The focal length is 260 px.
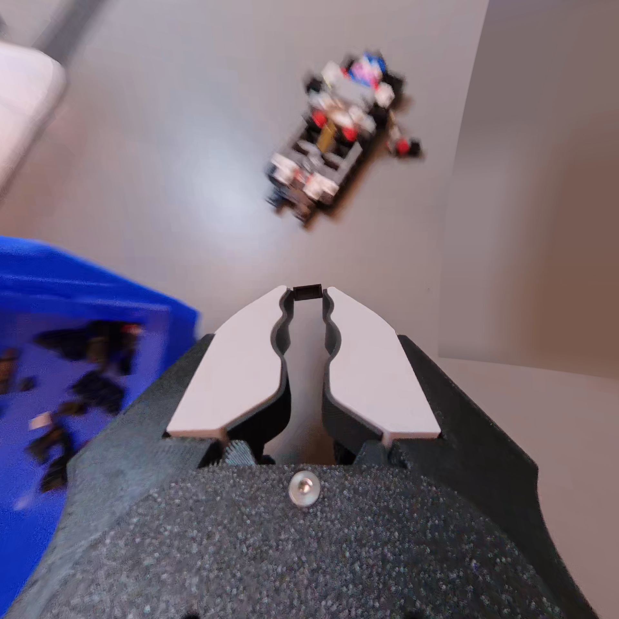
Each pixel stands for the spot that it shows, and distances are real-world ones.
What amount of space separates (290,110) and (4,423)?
11.93 inches

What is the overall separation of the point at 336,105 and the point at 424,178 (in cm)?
7.9

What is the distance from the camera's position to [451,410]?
0.224ft

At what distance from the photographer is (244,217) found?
19.1 cm

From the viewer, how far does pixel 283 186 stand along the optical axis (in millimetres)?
183

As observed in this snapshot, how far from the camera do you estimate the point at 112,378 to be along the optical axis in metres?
0.175

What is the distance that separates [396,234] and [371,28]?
0.179 metres

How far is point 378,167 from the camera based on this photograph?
188mm

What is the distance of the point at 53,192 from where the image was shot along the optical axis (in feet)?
0.693

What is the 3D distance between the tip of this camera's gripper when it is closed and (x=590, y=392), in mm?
170

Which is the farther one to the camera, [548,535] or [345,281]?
[345,281]

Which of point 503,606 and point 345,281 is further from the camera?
point 345,281

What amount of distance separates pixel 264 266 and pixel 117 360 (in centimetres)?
11.8

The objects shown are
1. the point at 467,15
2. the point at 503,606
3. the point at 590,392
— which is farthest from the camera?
the point at 467,15

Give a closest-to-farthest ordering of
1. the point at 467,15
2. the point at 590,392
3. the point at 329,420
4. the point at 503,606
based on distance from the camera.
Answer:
the point at 503,606 < the point at 329,420 < the point at 590,392 < the point at 467,15

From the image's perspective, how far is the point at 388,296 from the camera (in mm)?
170

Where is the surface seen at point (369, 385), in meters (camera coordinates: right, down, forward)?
(0.017, 0.022, 0.075)

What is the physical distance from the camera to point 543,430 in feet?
0.480

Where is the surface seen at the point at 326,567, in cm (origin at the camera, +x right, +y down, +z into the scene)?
(0.3, 4.0, 4.0)

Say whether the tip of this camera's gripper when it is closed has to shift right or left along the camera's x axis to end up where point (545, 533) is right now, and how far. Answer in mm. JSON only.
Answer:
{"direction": "right", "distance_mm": 44}

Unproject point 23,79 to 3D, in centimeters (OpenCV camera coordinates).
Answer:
(-25.5, -20.5, 23.2)

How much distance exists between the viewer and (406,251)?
17.4 centimetres

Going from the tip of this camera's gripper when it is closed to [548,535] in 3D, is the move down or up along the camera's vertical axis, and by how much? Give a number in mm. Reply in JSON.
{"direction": "down", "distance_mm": 50}

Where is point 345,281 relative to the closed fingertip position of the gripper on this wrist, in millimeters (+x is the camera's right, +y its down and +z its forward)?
(25, -9, 32)

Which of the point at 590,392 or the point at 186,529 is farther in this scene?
the point at 590,392

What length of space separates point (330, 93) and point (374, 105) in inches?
1.22

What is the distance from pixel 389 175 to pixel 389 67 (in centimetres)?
9.4
